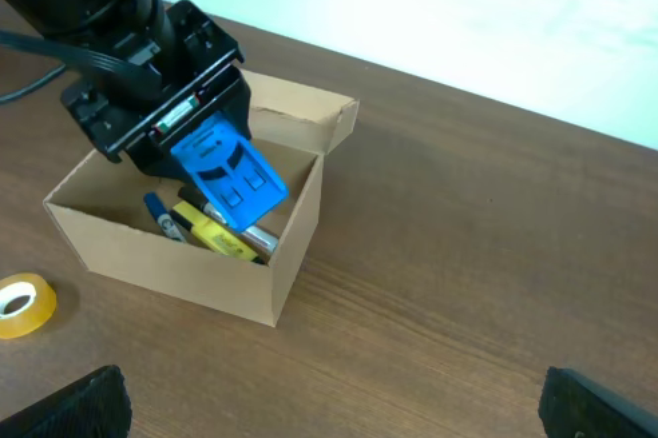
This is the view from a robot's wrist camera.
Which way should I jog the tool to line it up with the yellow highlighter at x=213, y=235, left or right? Left.
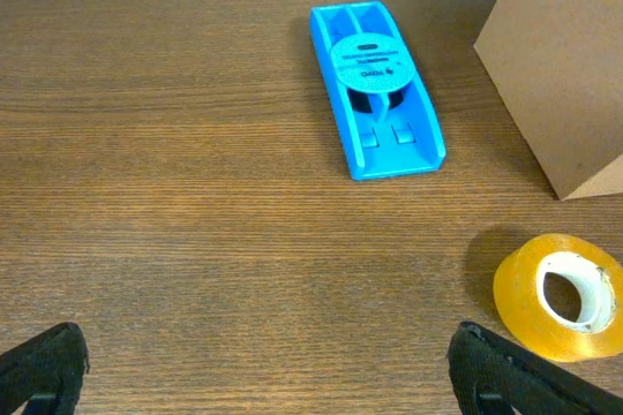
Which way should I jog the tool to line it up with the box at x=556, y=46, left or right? Right.
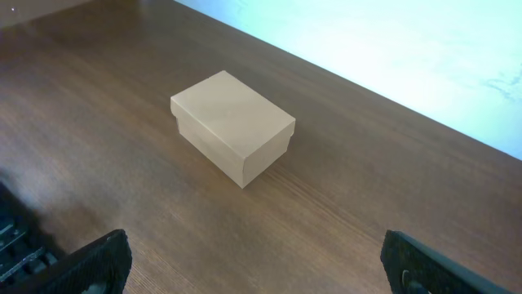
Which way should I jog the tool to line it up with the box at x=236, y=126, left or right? Left.
